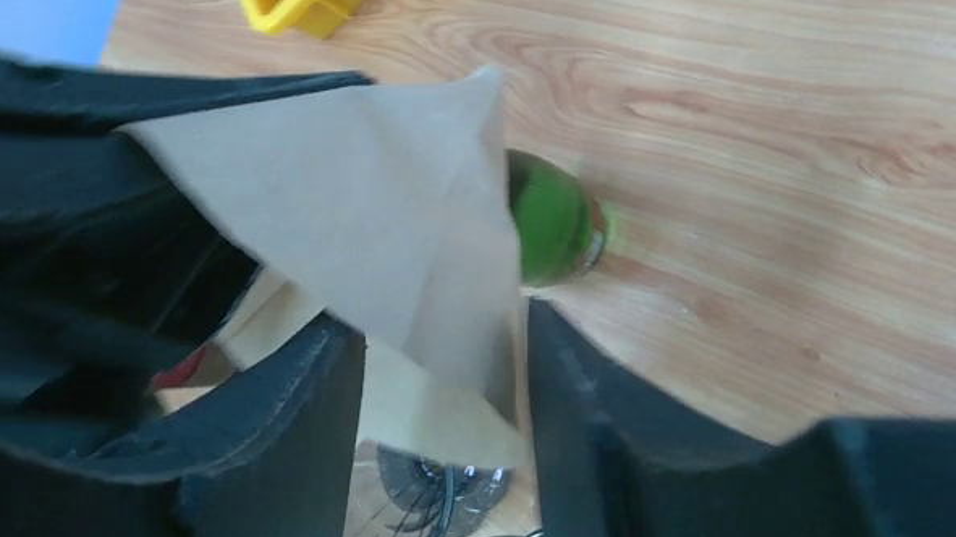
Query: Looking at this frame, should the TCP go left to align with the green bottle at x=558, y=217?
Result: No.
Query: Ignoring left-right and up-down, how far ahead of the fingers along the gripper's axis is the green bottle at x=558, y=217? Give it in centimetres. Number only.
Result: 13.9
